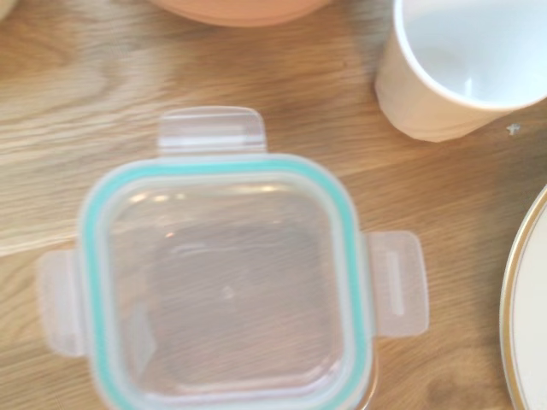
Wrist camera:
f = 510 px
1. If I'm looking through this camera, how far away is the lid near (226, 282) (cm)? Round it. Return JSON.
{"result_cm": 30}
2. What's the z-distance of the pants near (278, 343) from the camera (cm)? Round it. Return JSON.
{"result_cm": null}
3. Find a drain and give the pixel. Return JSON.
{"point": null}
